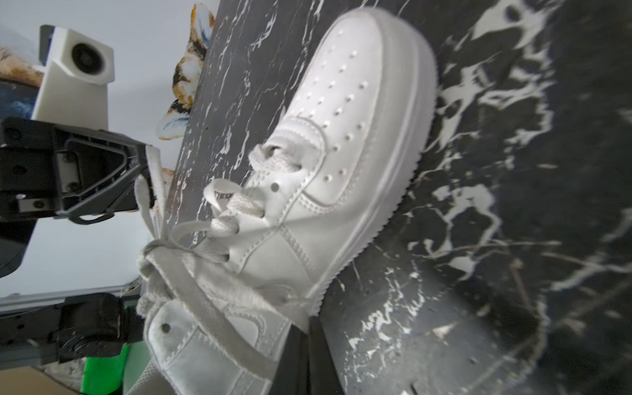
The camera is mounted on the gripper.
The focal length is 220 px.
Check whether the distance from the camera to the point at (332, 239) is below 10in. Return a boolean.
Answer:
true
Distance of the point at (445, 138) from the lens (inches)?
Answer:
4.9
What distance is the point at (184, 327) from the camera at (inches)?
Answer:
3.9
Which is closer to the camera if you compare the point at (258, 165) and the point at (97, 151)?
Answer:
point at (258, 165)
How far off is the point at (97, 151) from the point at (375, 15) (inches)?
Answer:
8.9
Estimate the distance between the camera and the point at (274, 81). Answer in inches.
Answer:
10.0
What's the range from the camera to the point at (375, 15) (inches)?
Answer:
4.5
